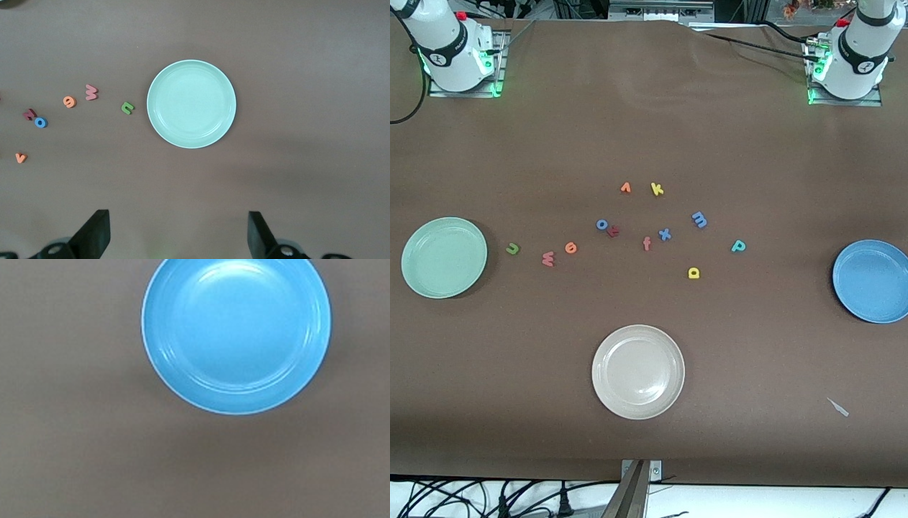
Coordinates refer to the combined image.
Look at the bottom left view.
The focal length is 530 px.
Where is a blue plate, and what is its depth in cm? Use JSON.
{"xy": [235, 319], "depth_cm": 56.9}
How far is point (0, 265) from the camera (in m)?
0.560
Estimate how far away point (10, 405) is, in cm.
58.4
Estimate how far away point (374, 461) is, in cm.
60.1
